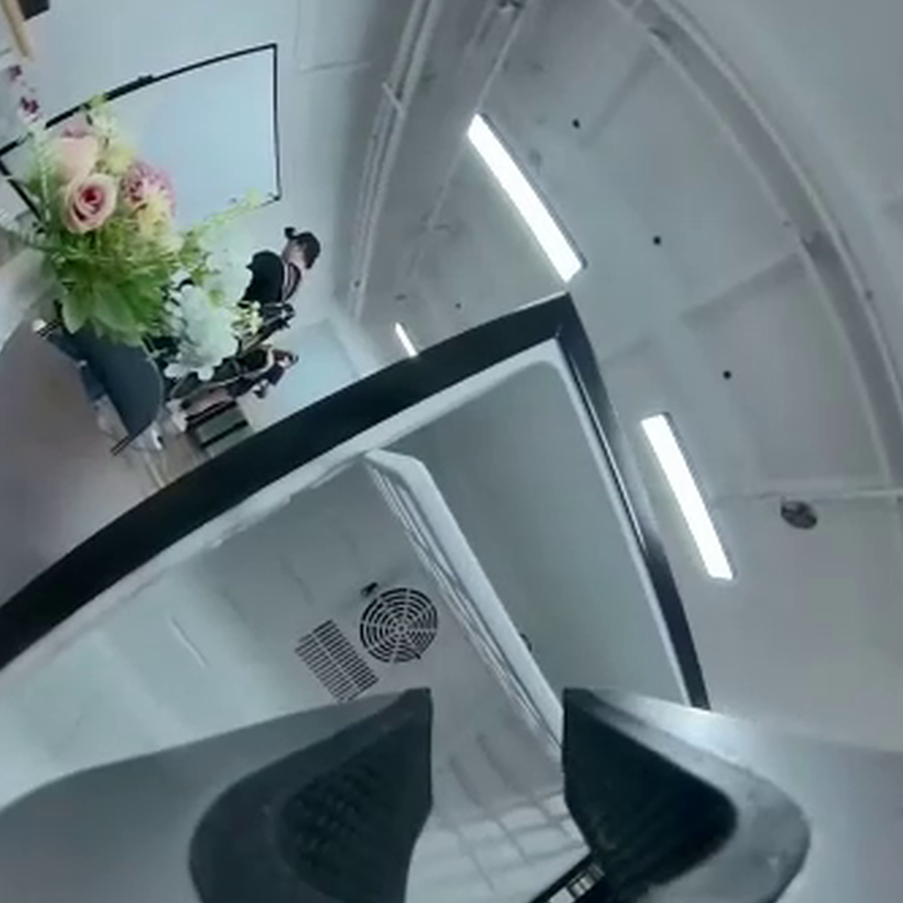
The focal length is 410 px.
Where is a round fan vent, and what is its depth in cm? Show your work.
Pixel: (402, 619)
Endpoints: (362, 626), (435, 626)
Apparent size = 435 - 362 = 73 px
Actual size ≈ 7.5 cm
Distance = focal length * actual size / apparent size = 410 * 7.5 / 73 = 42.1 cm
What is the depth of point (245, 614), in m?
0.339
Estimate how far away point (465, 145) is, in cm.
286.4
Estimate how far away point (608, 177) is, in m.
2.450
